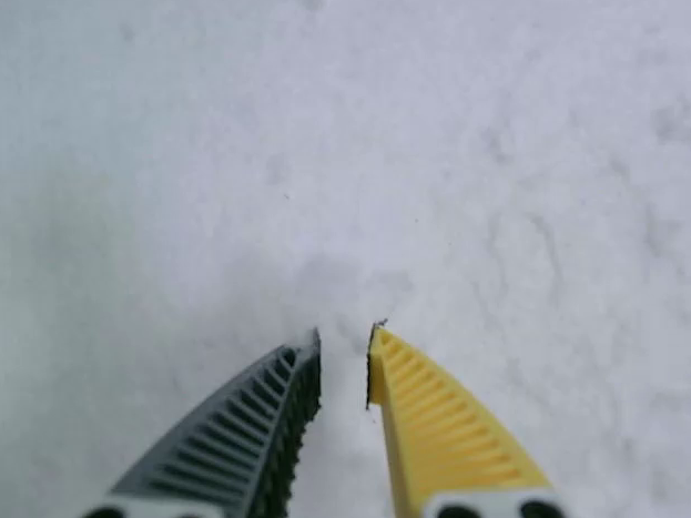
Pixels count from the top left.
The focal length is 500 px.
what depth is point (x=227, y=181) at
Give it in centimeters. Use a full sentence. The distance between the lens and point (x=227, y=181) is 16.4 cm.
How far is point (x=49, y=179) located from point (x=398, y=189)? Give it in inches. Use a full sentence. The distance separating point (x=49, y=179) and point (x=398, y=189) is roughly 4.7 in.
